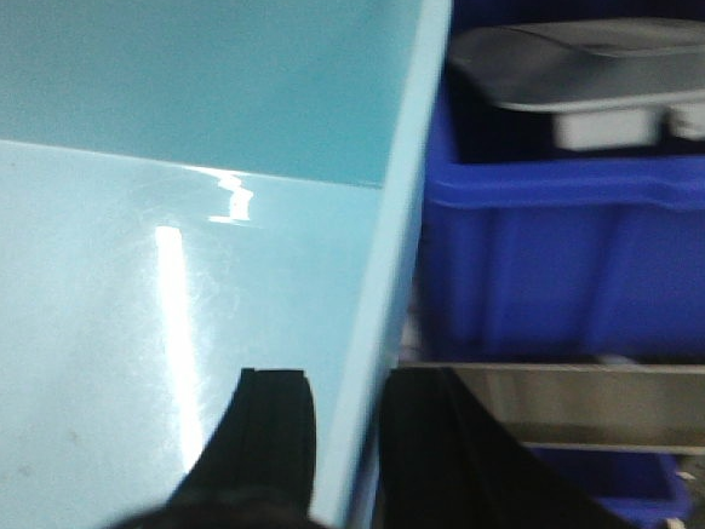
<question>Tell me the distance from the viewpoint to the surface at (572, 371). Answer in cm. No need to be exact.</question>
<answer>Roughly 42 cm</answer>
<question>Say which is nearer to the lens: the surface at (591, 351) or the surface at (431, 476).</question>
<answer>The surface at (431, 476)</answer>
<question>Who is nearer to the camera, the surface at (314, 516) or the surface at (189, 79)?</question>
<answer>The surface at (314, 516)</answer>
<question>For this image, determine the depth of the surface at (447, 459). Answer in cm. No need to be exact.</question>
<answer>Roughly 9 cm</answer>
